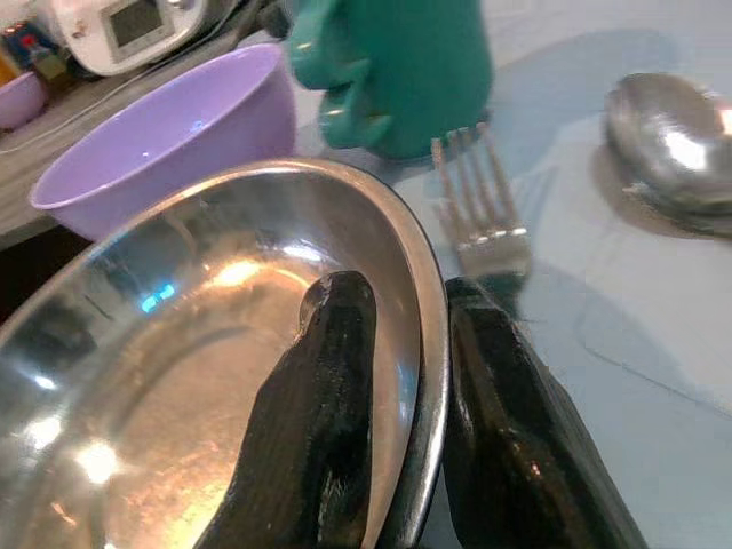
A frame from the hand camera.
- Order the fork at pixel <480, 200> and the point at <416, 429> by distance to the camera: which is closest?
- The point at <416, 429>.
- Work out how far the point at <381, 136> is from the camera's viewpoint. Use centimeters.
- Approximately 19.0 centimeters.
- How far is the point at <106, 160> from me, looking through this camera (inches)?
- Approximately 10.6 inches.
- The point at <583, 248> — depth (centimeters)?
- Approximately 14.5 centimeters.
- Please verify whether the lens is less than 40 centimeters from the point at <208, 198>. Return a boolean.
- True
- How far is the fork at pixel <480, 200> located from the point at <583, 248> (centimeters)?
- Approximately 3.9 centimeters.
